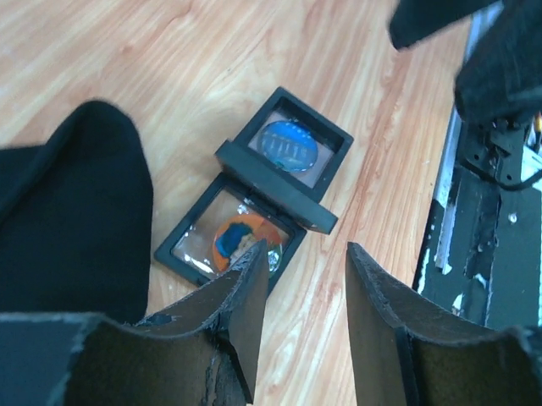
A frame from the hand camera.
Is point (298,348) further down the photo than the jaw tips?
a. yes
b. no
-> a
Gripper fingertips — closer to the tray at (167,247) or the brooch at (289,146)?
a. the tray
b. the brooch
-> a
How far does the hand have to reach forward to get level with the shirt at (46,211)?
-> 2.4 cm
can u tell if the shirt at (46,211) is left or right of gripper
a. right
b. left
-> b
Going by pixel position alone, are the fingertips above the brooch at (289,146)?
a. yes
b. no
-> b
